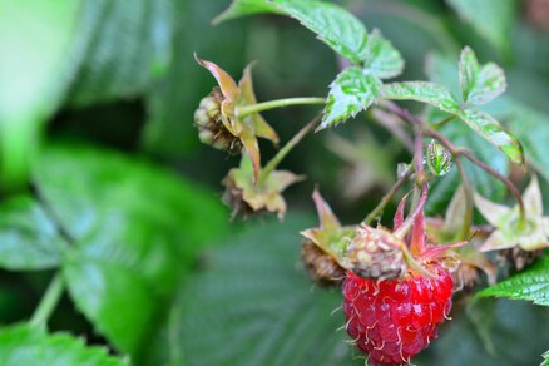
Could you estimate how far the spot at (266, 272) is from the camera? 27.2 cm.
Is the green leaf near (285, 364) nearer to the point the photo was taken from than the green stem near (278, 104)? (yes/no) No.
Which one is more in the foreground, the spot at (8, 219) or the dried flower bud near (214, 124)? The dried flower bud near (214, 124).
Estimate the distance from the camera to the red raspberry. 18.6 cm.
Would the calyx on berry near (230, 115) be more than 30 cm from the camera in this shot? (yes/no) No.
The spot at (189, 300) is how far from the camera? 26.1 cm.
